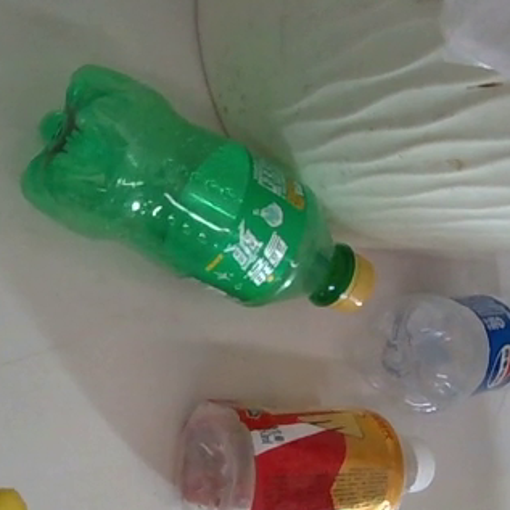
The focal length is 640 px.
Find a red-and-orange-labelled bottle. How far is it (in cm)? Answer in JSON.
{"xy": [293, 472], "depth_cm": 25.8}
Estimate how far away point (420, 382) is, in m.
0.312
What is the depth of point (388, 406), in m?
0.374
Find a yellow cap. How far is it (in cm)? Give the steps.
Pixel: (362, 285)
Edges: (346, 310), (369, 261)
Span in the image = sqrt((369 - 346)^2 + (310 - 261)^2) = 54 px
Actual span ≈ 2.6 cm
Depth = focal length * actual span / span in the image = 640 * 2.6 / 54 = 30.8 cm
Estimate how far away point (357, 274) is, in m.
0.297
